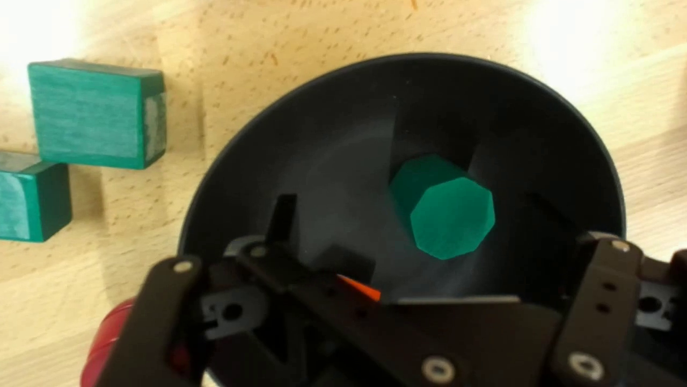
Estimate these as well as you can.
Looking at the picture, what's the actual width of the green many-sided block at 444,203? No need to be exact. ~4 cm
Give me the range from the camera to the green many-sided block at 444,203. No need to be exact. ~17 cm
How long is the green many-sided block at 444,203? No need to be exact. ~5 cm
